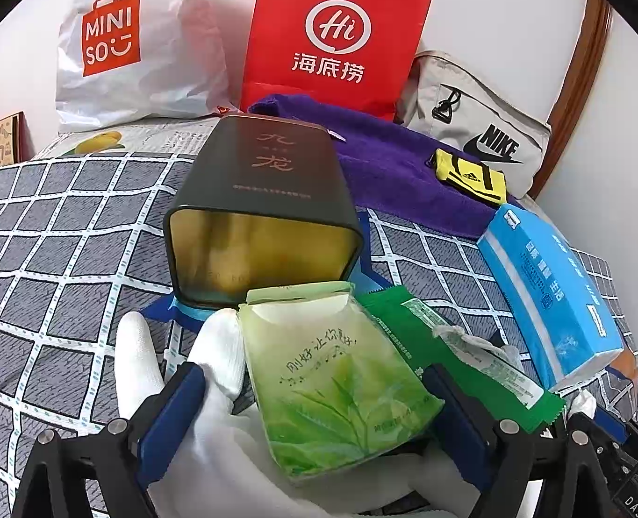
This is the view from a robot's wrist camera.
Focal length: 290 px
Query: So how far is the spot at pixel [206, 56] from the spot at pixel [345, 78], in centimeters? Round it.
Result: 19 centimetres
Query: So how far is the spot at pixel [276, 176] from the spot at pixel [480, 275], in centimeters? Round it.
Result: 19 centimetres
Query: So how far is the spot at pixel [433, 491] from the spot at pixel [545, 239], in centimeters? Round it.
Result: 21 centimetres
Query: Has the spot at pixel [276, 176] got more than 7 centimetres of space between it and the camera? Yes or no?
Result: Yes
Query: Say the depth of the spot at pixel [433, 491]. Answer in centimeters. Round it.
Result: 8 centimetres
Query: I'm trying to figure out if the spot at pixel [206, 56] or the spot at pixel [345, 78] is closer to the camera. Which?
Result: The spot at pixel [206, 56]
